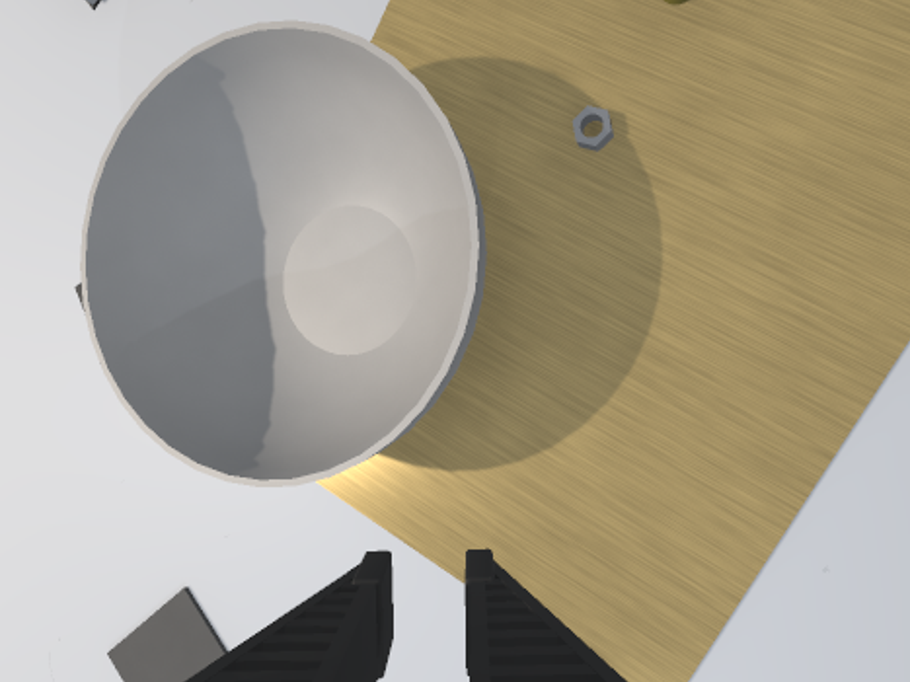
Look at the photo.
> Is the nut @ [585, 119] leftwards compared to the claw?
no
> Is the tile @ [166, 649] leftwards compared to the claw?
yes
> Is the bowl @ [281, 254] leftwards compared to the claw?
yes
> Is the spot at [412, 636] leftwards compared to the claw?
yes
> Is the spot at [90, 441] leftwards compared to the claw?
yes
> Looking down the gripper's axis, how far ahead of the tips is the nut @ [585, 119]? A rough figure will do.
Around 0.17 m to go.
